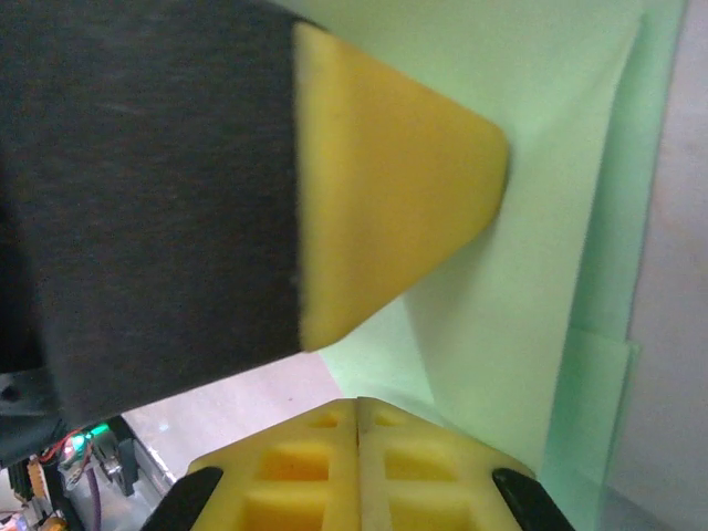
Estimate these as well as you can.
Right or left: which way to slide the gripper toward the paper at (542,243)?
Right, that's it.
Distance of the paper at (542,243) from the lens (meters)?
Estimated at 0.069 m.
Please tell me how far I should go up or down in the tool frame to center on the paper at (542,243). Give it in meters.
About 0.044 m up.
